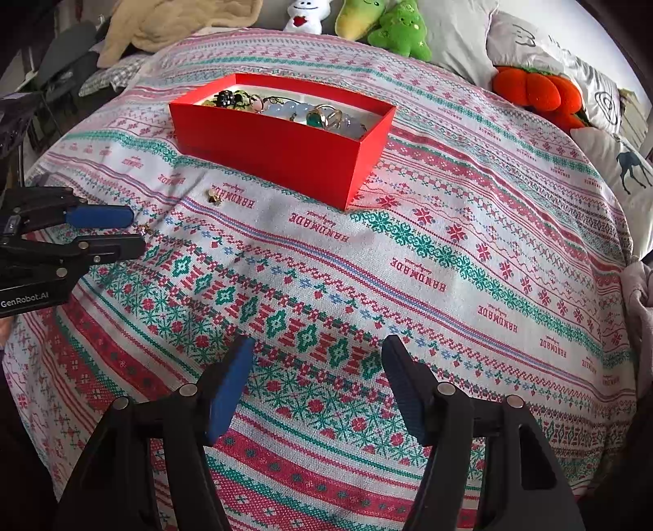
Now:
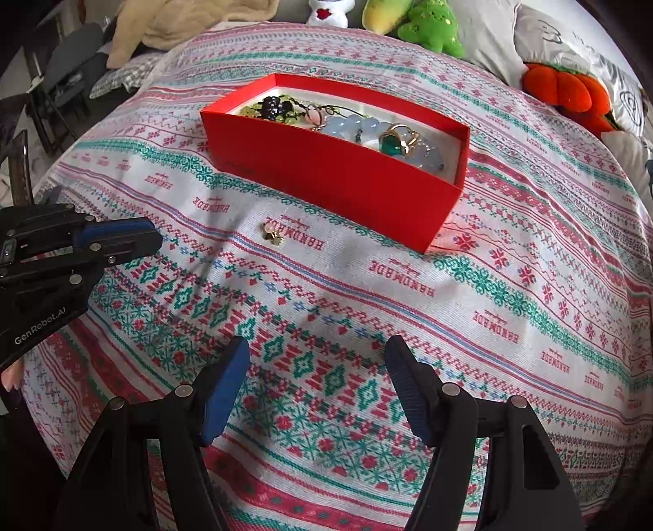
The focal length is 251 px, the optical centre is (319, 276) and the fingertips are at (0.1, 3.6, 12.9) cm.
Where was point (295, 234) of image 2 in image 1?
[232, 197]
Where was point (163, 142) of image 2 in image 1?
[140, 132]
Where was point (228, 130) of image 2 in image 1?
[190, 118]
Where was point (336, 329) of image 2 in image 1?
[255, 268]
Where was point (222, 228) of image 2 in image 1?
[178, 196]
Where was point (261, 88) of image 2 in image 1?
[223, 85]
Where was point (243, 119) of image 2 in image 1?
[201, 107]
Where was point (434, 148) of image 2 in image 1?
[358, 124]
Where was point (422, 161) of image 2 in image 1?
[341, 131]
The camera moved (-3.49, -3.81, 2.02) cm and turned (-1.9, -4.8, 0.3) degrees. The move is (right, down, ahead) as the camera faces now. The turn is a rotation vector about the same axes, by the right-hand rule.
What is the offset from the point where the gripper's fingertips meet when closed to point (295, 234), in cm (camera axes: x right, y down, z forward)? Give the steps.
In image 1: (232, 197)
Lens distortion: too large to triangulate
Depth ≈ 15.5 cm
Right of the camera = (x − centre x) × depth / focal length = (295 − 319) × 15.5 / 251 = -1.5 cm
Down from the camera = (y − centre y) × depth / focal length = (234 − 276) × 15.5 / 251 = -2.6 cm
From the fingertips = (right, down, depth) − fingertips = (-1.5, -2.6, 15.5) − (0.1, 3.6, 12.9) = (-1.6, -6.2, 2.6) cm
Would the fingertips close on that exact spot? no
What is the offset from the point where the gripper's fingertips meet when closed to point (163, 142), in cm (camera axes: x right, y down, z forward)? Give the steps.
In image 1: (140, 132)
Lens distortion: too large to triangulate
Depth ≈ 19.7 cm
Right of the camera ≈ -16.2 cm
Down from the camera ≈ -13.9 cm
From the fingertips = (right, down, depth) − fingertips = (-16.2, -13.9, 19.7) − (0.1, 3.6, 12.9) = (-16.3, -17.5, 6.8) cm
Would the fingertips close on that exact spot? no
